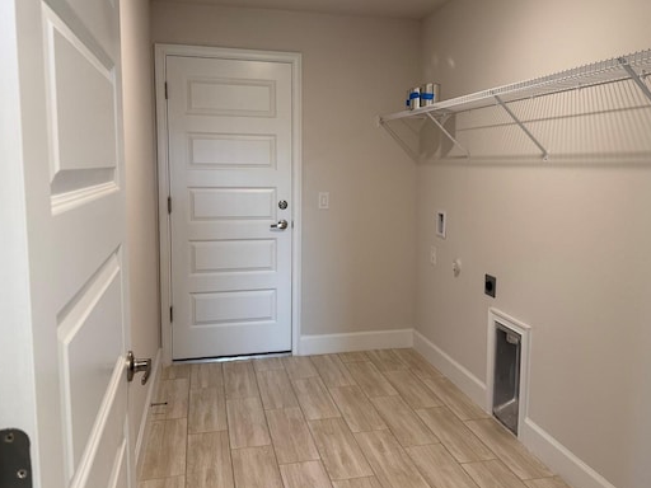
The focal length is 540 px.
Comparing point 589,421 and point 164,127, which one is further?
point 164,127

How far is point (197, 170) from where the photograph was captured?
3687 millimetres

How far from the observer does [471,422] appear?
295cm

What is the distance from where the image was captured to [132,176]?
2.54 m

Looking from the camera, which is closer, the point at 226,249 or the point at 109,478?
the point at 109,478

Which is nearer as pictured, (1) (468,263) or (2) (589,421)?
(2) (589,421)

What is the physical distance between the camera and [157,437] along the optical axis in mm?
2823

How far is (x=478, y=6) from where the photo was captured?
9.82ft

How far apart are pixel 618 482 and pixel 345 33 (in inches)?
122

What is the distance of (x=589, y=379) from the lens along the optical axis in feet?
7.37

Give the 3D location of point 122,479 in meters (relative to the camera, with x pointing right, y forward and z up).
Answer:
(-0.40, 1.12, -0.47)

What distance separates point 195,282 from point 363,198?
1.33m

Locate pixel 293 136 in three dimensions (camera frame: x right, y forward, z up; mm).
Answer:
(-227, 3780, 761)

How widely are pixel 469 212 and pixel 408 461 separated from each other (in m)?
1.44

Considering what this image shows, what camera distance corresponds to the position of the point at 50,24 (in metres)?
0.61

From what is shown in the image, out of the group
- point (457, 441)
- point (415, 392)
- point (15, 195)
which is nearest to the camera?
point (15, 195)

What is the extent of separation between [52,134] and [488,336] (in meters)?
2.76

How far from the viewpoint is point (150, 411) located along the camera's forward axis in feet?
10.1

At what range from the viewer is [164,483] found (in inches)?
95.7

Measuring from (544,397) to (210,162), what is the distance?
8.27 feet

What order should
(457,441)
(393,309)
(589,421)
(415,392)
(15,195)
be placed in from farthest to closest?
1. (393,309)
2. (415,392)
3. (457,441)
4. (589,421)
5. (15,195)

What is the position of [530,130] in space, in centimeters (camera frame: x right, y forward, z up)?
(100, 255, 55)

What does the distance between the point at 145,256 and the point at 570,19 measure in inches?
95.1
